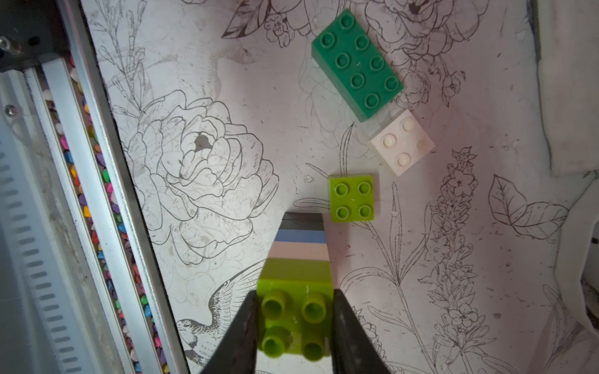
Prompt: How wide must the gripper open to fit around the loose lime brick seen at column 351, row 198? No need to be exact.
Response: 32 millimeters

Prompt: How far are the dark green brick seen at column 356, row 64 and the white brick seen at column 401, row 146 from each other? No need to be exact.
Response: 61 millimeters

